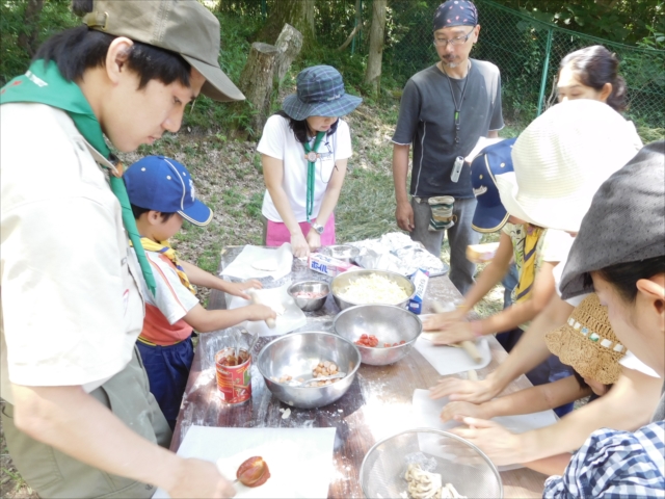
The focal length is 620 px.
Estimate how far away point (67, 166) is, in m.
0.948
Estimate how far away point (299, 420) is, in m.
1.307
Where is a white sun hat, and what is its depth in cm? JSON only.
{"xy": [565, 162], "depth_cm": 129.2}
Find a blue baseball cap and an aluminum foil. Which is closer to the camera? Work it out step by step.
Blue baseball cap: pixel (488, 185), depth ≈ 186.5 cm
Aluminum foil: pixel (397, 255), depth ≈ 205.6 cm
Comparison: 186.5 < 205.6
Answer: blue baseball cap
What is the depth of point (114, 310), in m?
0.979
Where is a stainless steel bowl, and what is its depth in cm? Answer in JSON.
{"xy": [302, 364], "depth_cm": 147.2}
